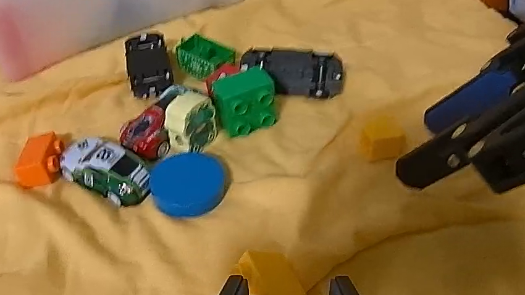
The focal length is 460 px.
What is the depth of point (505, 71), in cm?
19.9
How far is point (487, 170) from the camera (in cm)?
15.2
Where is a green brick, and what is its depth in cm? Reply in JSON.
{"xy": [246, 101], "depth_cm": 25.1}
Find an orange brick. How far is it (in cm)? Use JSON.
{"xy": [39, 160], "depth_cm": 22.7}
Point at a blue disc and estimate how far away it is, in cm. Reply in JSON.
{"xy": [190, 184], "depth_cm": 22.6}
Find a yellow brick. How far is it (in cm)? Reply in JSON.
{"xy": [277, 294], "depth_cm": 16.8}
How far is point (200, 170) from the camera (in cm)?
23.3
